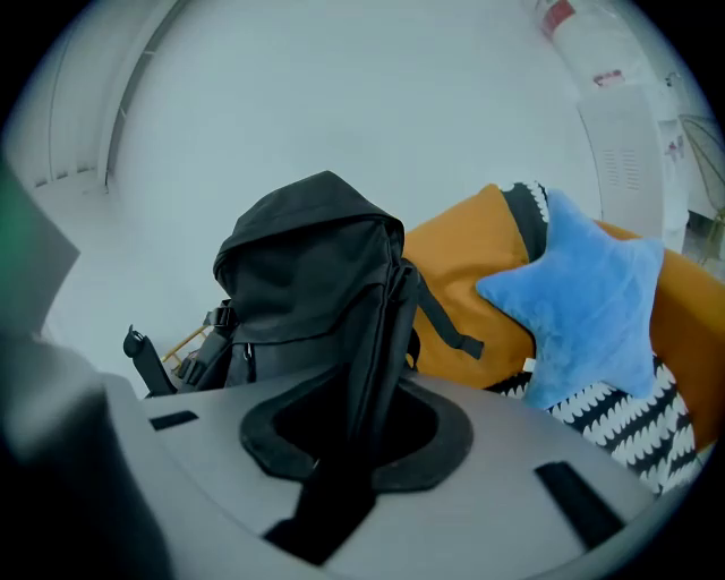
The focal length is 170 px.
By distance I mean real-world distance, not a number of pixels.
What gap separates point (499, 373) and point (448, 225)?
12.02 inches

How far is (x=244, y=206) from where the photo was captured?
52.5 cm

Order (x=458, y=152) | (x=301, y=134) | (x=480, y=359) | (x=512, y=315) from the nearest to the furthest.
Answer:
(x=512, y=315) → (x=480, y=359) → (x=458, y=152) → (x=301, y=134)

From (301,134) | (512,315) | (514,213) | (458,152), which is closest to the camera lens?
(512,315)

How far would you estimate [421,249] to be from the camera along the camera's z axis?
328mm

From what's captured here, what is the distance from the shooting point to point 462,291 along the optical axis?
0.970 feet

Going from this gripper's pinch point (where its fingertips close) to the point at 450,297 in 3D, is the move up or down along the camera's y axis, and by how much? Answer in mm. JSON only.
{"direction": "up", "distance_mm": 29}

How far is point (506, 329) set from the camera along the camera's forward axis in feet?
0.808

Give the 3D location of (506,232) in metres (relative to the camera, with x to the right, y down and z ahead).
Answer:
(0.293, -0.105, 0.274)

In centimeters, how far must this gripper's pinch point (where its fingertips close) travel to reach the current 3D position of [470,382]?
29.9

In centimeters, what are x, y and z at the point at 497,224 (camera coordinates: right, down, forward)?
(27.9, -12.2, 28.3)

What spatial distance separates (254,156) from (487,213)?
69.8cm

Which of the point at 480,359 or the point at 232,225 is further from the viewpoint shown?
the point at 232,225

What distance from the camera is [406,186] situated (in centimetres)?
42.2

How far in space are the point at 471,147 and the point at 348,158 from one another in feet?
1.118

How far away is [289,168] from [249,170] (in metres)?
0.164

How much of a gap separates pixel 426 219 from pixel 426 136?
228 millimetres

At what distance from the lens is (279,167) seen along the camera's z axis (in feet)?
1.471

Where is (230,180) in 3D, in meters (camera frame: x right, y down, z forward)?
(-0.484, -0.387, 0.484)

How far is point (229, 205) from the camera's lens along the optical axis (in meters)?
0.531

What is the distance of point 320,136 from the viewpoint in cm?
39.3

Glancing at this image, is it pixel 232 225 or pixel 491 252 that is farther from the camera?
pixel 232 225

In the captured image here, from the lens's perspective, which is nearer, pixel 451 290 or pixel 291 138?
pixel 451 290

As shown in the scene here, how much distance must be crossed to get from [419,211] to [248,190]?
22.74 inches

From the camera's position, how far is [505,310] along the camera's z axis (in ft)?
0.780

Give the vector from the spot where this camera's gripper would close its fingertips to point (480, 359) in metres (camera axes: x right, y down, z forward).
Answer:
(0.229, 0.086, 0.157)

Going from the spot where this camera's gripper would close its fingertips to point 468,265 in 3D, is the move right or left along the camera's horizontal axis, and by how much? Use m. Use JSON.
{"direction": "right", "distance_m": 0.207}
